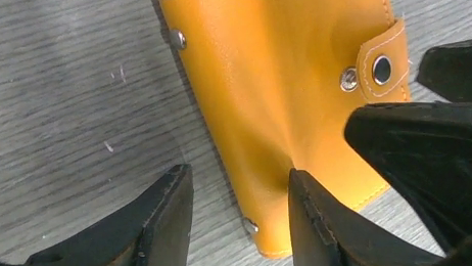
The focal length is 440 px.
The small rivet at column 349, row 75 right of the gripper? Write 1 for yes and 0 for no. 1
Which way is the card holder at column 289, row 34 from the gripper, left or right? right
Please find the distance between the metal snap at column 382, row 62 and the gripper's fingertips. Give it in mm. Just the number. 63
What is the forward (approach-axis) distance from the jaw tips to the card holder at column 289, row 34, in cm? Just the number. 3.0
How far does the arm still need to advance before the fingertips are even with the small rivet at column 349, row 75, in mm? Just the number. 30
